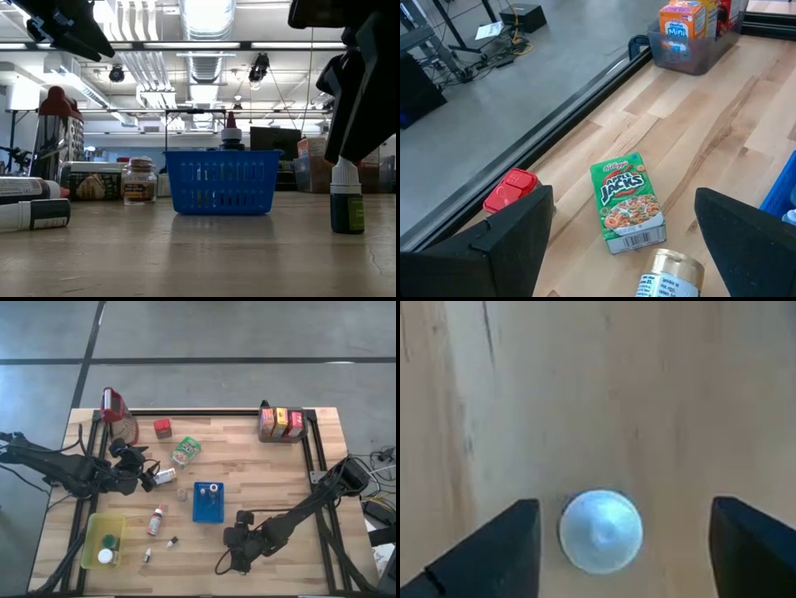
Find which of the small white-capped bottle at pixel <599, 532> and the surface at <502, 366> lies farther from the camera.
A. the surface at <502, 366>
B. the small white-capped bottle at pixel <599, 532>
A.
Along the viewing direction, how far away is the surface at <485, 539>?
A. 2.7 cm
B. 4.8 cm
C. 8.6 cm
C.
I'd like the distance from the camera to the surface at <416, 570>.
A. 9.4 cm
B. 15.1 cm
B.
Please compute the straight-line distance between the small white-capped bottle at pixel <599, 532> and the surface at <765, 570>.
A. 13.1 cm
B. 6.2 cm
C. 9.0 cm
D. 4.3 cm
D.
